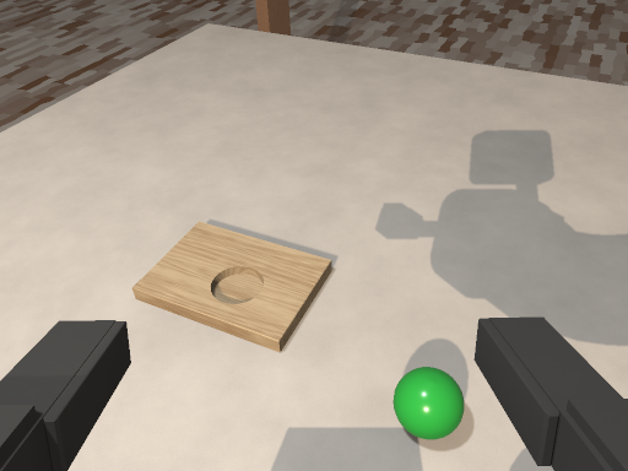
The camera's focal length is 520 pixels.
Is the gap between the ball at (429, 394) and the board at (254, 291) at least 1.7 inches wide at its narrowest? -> yep
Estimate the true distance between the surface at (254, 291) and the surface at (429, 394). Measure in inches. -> 6.3 inches
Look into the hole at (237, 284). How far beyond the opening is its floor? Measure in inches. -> 0.3 inches
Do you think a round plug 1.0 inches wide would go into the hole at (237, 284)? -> yep
